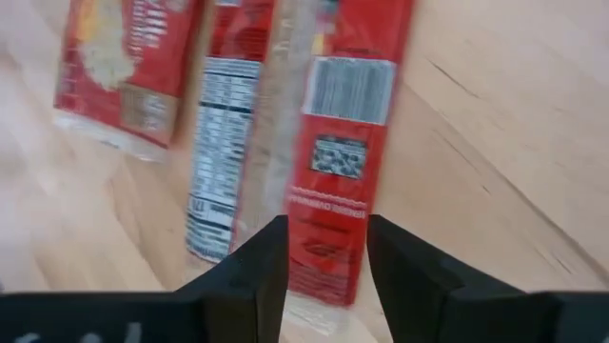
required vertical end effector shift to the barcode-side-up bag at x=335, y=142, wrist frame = 19 mm up
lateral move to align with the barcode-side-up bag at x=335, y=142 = 5 mm to the right
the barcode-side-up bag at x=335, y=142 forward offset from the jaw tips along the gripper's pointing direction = 43 mm
